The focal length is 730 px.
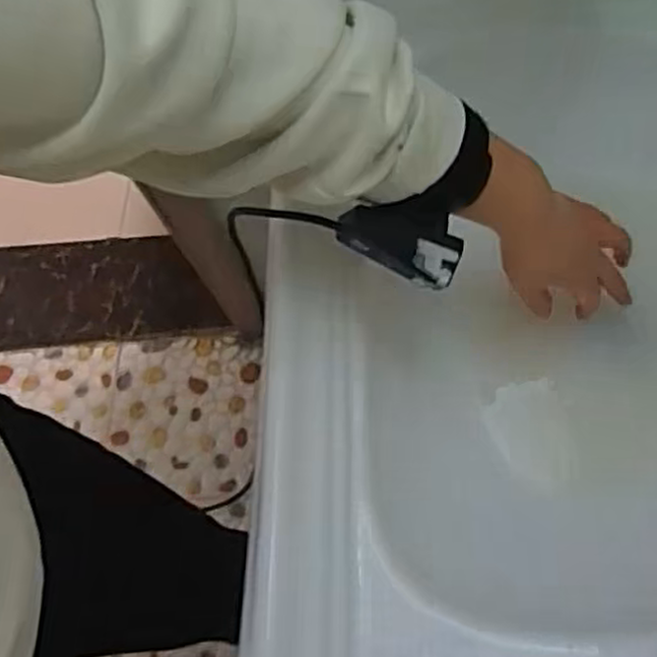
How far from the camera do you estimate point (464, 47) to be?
61.1 cm

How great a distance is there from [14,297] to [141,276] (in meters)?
0.252

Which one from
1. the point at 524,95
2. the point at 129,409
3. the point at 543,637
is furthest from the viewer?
the point at 129,409

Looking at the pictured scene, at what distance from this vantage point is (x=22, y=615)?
0.356m

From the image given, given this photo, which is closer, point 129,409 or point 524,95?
point 524,95

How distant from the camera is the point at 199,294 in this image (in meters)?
1.407

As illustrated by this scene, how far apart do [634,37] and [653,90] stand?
0.050m

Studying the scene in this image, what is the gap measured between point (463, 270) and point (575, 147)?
200 millimetres

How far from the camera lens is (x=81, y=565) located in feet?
3.967

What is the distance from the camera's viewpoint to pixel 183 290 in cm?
142.0

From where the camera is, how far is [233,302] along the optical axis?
122.4 cm

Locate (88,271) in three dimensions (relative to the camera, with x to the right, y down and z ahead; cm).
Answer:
(-46.2, -11.9, 151.3)

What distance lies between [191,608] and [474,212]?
3.100 ft

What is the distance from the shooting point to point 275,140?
0.352 m

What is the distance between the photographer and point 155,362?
4.622ft

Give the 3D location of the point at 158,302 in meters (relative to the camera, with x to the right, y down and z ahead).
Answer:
(-0.312, -0.054, 1.431)

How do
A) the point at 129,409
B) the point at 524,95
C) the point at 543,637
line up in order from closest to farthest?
the point at 543,637, the point at 524,95, the point at 129,409

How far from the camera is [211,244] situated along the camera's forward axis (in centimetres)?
107.8

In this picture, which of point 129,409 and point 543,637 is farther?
point 129,409

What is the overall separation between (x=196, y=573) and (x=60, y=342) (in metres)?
0.519

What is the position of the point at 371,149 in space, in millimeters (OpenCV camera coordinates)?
(22, -88, 351)

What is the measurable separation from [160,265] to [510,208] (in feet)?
3.691

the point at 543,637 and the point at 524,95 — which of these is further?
the point at 524,95
